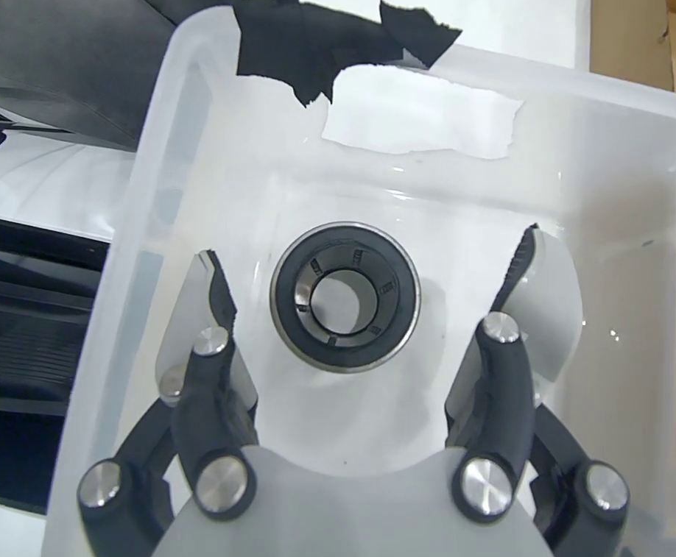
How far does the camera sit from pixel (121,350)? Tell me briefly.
Close to 9.6 centimetres.
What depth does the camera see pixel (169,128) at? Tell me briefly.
The depth is 10.1 centimetres.
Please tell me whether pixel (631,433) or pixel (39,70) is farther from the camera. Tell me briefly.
pixel (39,70)
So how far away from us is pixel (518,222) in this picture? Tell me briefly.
Roughly 19.1 centimetres from the viewpoint.
